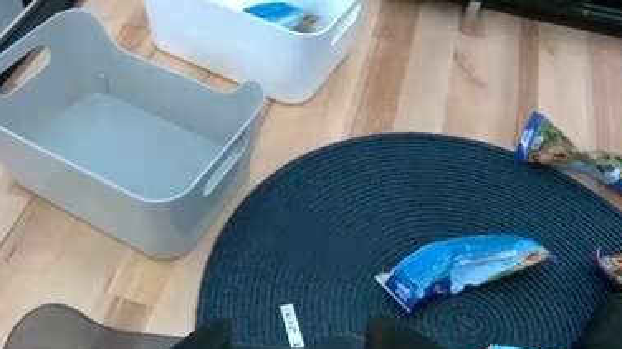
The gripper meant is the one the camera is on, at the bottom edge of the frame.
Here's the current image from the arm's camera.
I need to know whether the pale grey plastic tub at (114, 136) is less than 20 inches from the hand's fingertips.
yep
